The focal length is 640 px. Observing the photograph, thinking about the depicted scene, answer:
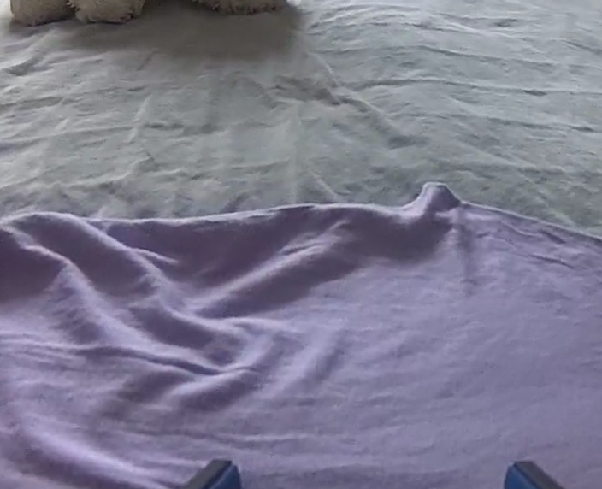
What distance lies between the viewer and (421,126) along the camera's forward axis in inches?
13.74

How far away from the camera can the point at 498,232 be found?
258 mm

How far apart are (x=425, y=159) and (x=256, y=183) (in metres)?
0.09

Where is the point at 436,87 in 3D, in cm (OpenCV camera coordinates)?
(8.6, -10.3, 40.2)

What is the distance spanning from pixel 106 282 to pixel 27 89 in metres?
0.24

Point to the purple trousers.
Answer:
(310, 371)

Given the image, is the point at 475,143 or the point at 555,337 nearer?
the point at 555,337

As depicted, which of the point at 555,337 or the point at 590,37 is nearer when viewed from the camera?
the point at 555,337

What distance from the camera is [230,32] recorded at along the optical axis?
1.581 ft

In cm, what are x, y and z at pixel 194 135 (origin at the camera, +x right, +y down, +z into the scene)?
(-5.6, -5.8, 33.2)

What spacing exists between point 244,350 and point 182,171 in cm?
12.7

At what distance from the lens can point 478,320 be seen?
21.5 cm

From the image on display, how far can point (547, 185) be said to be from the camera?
1.004 feet

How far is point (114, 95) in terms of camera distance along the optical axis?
38.0 centimetres

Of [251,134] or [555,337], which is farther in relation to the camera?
[251,134]

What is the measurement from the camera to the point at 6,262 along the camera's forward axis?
0.718ft

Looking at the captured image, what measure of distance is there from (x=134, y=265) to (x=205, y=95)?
0.605ft

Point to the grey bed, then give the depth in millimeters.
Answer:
[379,63], 432 millimeters

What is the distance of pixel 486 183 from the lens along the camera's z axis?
302 mm
